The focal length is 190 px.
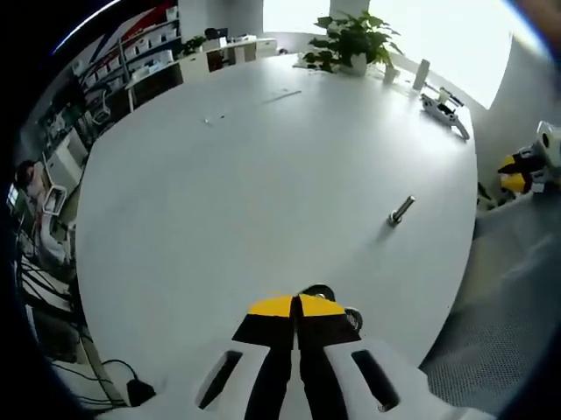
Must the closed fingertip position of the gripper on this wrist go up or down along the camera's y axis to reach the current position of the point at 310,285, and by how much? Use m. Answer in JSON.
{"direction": "down", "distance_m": 0.031}

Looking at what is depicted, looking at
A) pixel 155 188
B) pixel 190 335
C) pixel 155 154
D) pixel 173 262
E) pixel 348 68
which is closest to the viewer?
pixel 190 335

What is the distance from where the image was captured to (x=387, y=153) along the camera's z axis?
0.33 meters

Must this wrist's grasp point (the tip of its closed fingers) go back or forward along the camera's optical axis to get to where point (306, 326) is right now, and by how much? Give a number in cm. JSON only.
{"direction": "back", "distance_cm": 4.4}

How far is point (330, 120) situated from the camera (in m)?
0.39

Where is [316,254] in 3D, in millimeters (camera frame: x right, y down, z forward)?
(28, 49, 221)

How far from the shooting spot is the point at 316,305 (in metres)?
0.10

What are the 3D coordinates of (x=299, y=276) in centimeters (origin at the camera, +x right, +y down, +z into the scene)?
(0.7, 7.3, 20.6)

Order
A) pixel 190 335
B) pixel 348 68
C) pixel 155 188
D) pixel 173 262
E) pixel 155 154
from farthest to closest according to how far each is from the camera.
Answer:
pixel 348 68 > pixel 155 154 > pixel 155 188 > pixel 173 262 > pixel 190 335

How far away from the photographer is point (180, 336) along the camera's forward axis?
155 millimetres

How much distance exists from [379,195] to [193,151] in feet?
1.16

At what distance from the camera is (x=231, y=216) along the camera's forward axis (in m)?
0.24

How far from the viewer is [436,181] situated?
0.30 m

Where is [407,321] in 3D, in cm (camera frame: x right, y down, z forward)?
(14.4, 13.6, 17.2)

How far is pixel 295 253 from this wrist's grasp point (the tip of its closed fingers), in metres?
0.10

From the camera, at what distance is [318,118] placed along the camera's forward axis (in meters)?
0.39

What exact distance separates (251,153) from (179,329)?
0.976ft

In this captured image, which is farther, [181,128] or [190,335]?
[181,128]

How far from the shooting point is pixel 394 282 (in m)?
0.20

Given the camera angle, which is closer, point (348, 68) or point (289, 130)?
point (289, 130)

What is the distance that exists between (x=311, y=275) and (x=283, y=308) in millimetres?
112

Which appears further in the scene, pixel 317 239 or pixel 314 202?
pixel 314 202

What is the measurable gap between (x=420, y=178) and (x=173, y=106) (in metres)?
0.76

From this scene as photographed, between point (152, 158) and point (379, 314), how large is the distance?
0.51 meters

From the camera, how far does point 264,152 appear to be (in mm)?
315

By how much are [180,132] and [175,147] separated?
2.57 inches

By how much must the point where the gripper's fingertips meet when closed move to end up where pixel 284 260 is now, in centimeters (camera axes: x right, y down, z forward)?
(-0.8, 0.5, 9.2)
